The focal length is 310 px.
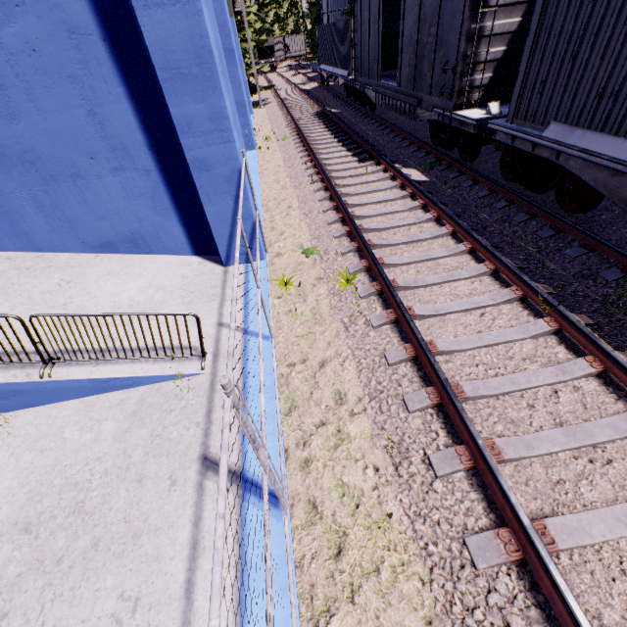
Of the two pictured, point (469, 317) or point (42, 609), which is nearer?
point (42, 609)

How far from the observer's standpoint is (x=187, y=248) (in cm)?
711

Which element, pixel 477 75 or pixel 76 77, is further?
pixel 477 75

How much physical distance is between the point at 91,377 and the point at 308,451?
128 inches

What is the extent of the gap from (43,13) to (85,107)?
114cm

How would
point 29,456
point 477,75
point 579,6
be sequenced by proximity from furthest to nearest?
point 477,75 > point 579,6 > point 29,456

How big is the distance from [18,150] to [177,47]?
3.45 metres

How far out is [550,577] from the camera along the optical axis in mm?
2459

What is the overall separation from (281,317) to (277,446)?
2363 millimetres

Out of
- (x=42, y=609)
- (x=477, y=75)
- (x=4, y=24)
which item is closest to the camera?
(x=42, y=609)

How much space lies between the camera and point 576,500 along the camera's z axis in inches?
118

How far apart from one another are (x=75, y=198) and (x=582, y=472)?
8.78 m

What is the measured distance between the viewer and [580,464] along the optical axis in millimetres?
3211

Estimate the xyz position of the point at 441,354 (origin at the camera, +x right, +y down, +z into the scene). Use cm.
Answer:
(180, 57, 441)

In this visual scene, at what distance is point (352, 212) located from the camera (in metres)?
7.83

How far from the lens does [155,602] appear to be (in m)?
2.80

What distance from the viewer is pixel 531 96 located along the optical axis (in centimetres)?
673

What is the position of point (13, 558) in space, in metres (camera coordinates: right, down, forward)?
(-3.05, 2.49, 3.18)

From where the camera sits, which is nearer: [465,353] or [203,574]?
[203,574]

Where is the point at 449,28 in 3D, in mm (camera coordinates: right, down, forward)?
(3645, -7645, 8422)

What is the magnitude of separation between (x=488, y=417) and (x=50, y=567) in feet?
15.9

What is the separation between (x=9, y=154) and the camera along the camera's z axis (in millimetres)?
5480

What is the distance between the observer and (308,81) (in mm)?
33750
